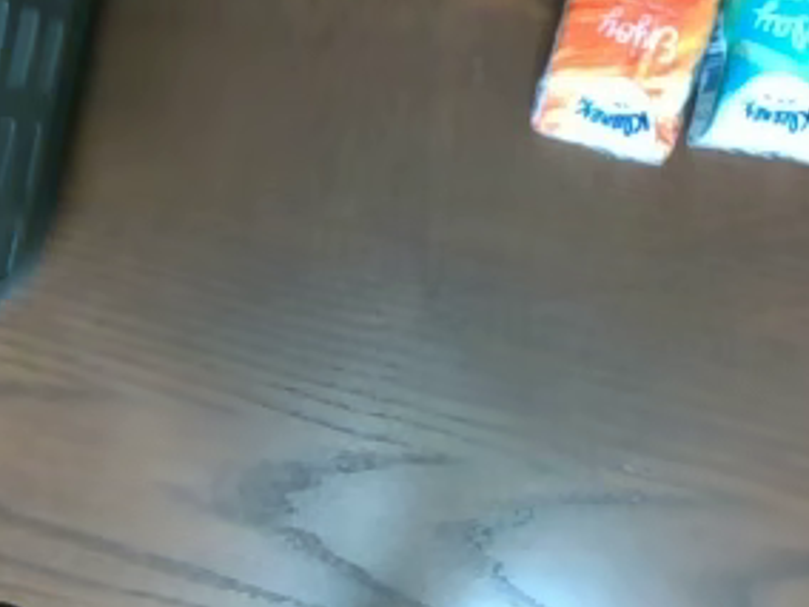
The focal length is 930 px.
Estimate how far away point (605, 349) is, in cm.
37.8
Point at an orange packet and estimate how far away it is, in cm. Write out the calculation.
Location: (642, 7)
Endpoints: (559, 29), (693, 70)
Apparent size = sqrt((693 - 559)**2 + (70 - 29)**2) = 140 px
True size ~ 5.0 cm
Distance = focal length * true size / apparent size = 930 * 5.0 / 140 = 33.2 cm
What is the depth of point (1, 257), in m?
0.337
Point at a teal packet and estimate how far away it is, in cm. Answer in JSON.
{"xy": [781, 58], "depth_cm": 32.5}
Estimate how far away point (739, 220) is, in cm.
36.9
